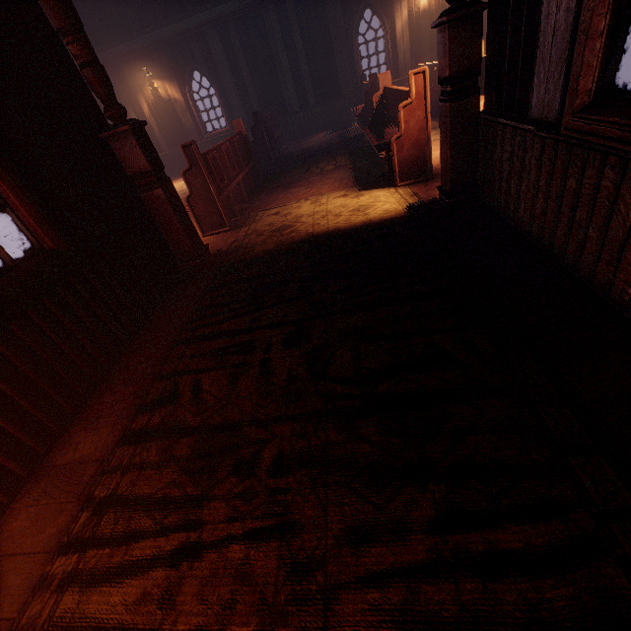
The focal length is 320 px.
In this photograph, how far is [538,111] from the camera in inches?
91.7

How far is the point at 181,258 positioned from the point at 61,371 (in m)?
1.98

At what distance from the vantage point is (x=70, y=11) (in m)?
2.70

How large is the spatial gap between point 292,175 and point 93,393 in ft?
19.5

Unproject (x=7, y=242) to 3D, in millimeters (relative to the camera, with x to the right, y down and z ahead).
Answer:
(-3990, -951, 4086)

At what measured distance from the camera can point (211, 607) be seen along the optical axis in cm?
124

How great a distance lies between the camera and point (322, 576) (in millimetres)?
1225

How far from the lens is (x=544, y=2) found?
2.06 meters

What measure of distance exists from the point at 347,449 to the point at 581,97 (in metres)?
2.38

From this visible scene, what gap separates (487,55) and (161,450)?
4.20 meters

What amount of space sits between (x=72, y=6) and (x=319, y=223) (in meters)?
2.99

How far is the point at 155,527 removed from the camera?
1.55m

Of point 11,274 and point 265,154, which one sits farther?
point 265,154

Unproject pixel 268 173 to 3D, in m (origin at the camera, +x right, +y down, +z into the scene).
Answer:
(-1.19, -3.62, 8.01)

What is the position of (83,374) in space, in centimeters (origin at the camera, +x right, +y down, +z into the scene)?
(-186, 47, 253)

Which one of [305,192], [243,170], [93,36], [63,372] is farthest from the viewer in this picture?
[93,36]

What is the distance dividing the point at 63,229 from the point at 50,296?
637mm

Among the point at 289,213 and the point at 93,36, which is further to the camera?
the point at 93,36

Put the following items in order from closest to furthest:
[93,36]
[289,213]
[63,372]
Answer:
[63,372] < [289,213] < [93,36]

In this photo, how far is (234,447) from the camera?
179cm

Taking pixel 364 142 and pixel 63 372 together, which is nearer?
pixel 63 372

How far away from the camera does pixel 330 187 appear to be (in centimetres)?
556

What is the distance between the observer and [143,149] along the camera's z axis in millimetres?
3271
